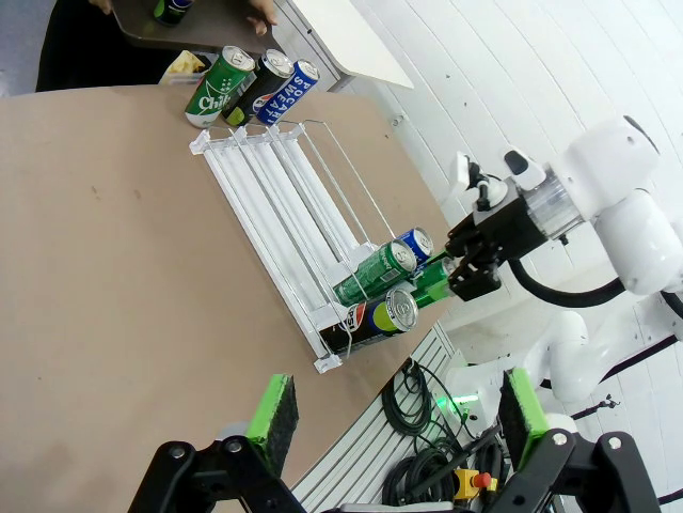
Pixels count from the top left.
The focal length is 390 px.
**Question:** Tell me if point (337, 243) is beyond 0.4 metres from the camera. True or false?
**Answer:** True.

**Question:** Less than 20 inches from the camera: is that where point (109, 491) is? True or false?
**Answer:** True.

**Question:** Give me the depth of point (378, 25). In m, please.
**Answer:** Somewhere near 1.861 metres.

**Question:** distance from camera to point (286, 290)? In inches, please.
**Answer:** The depth is 20.8 inches.

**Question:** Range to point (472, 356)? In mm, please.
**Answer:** The depth is 2159 millimetres.

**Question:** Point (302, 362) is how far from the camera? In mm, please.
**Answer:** I'd say 509 millimetres.

